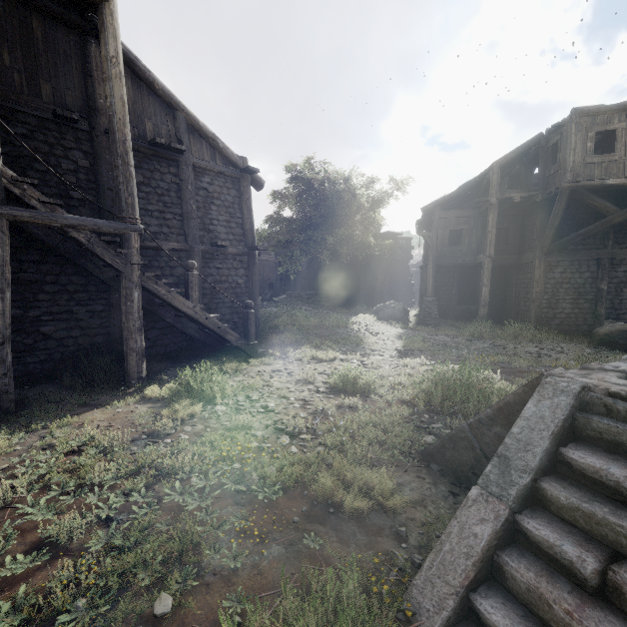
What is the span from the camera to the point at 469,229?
61.3ft

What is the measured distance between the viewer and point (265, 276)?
145ft

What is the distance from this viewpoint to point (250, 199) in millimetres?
12412

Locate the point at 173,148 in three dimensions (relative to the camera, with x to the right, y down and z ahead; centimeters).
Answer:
(-437, -514, 999)

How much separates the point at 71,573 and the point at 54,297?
772 centimetres

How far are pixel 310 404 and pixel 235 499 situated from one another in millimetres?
2978

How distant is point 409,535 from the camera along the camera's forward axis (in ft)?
10.2

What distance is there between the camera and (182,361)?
9.98 metres

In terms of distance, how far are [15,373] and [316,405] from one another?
7.44 m

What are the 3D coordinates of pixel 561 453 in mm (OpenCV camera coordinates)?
(1949, 1104, 2505)

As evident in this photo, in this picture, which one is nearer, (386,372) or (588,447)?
(588,447)

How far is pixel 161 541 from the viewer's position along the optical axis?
2.99 m

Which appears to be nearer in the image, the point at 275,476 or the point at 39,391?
the point at 275,476

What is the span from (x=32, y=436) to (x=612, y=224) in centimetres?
2030

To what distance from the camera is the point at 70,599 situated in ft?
7.86

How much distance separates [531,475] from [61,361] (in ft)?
30.8

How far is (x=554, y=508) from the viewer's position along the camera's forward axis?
7.67ft

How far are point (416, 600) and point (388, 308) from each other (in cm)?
1679

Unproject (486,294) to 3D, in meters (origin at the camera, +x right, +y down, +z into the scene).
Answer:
(8.87, -0.99, 16.39)

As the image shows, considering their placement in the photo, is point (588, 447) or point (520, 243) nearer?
point (588, 447)

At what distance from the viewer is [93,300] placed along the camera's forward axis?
28.9 feet

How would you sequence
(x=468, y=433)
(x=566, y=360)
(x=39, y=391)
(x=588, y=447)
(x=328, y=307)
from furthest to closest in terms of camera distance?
(x=328, y=307) → (x=566, y=360) → (x=39, y=391) → (x=468, y=433) → (x=588, y=447)

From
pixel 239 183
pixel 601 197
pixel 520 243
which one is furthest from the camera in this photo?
pixel 520 243
